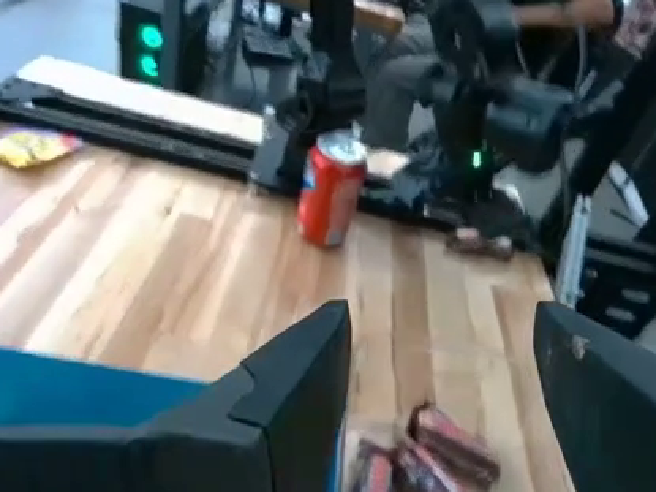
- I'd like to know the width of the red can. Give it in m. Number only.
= 0.063
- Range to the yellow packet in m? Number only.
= 0.573
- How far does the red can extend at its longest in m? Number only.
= 0.136
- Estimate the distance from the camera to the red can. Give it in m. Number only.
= 0.551
